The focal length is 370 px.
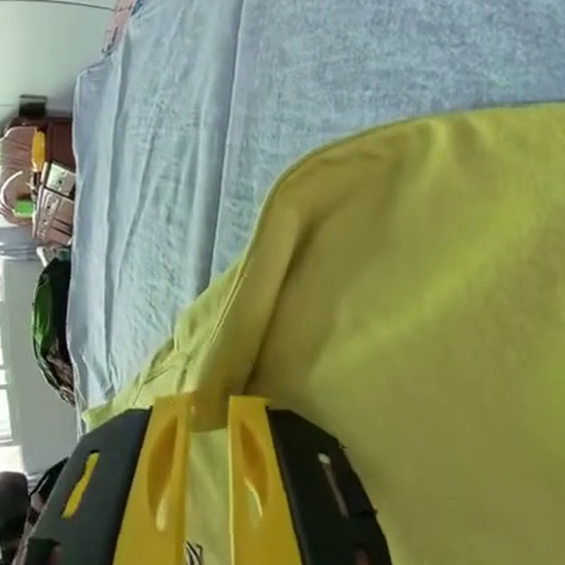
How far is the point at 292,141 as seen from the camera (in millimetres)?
219

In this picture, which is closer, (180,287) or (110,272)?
(180,287)

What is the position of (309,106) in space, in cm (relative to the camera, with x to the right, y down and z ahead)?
(1.8, -9.9, 20.8)

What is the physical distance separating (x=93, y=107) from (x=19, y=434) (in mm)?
3709

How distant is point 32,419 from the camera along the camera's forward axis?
119.06 inches

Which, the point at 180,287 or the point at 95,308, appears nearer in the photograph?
the point at 180,287

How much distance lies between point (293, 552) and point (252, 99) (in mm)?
262

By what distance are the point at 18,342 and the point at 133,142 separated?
3.502 meters

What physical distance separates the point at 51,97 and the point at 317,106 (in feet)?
4.154

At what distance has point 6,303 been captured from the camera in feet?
9.709

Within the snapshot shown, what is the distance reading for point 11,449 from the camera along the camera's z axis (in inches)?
113.37

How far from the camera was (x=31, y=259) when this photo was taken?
3094mm

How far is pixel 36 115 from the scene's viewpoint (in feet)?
3.794

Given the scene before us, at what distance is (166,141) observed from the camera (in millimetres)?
369

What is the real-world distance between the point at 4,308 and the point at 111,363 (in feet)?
10.965

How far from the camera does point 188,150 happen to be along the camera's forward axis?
329 millimetres

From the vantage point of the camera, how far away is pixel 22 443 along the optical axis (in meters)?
2.941

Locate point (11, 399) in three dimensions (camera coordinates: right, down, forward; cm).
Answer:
(-266.7, 98.2, 292.7)

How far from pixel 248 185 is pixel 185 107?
0.475ft

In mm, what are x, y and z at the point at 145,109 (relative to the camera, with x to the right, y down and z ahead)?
(-150, -218, 426)
